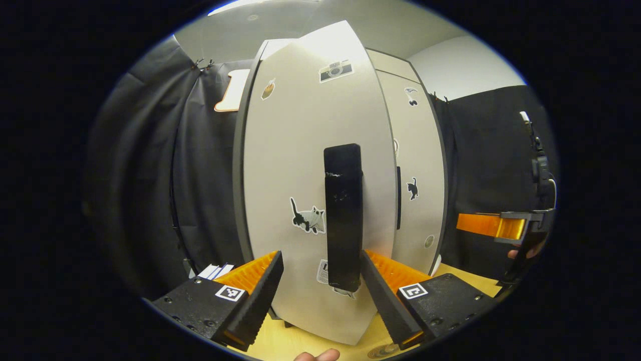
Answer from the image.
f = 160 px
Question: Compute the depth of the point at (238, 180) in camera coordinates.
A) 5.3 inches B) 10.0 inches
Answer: B

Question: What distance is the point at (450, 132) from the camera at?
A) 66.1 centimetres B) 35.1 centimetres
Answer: A

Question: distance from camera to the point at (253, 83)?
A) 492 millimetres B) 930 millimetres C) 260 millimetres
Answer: C

